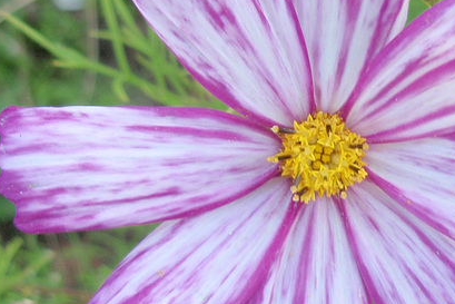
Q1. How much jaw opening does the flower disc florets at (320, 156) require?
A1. 0.4 in

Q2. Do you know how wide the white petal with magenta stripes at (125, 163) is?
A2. 0.5 in

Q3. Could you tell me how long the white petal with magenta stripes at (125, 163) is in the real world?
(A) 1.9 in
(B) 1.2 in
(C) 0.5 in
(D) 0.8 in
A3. B

